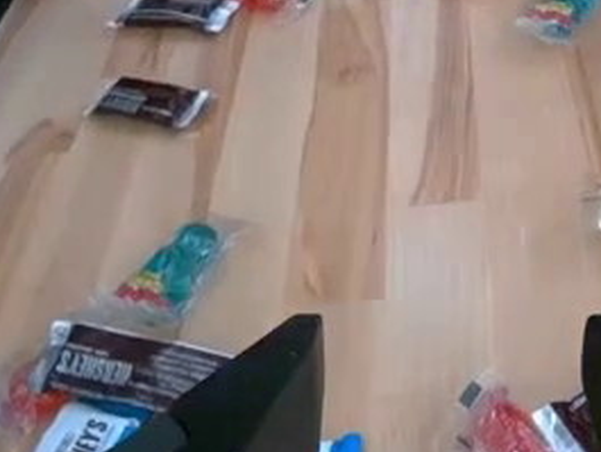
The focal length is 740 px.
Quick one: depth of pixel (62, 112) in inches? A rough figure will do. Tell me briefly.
The depth is 17 in.
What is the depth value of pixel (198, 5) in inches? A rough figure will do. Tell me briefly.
Roughly 19 in from the viewpoint.
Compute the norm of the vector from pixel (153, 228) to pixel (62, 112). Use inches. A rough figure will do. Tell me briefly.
Somewhere around 5 in.
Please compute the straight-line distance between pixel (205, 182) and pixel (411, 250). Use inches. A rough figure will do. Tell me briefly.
Somewhere around 5 in.
